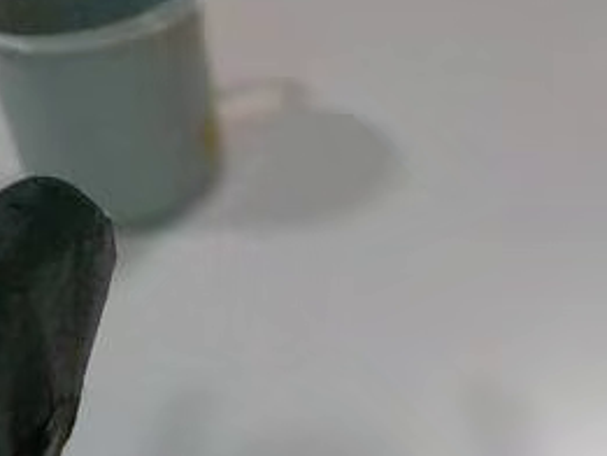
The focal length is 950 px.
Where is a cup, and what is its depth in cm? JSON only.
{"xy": [101, 82], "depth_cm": 31.9}
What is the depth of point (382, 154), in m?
0.383
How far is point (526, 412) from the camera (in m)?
0.265
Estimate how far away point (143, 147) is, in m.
0.340
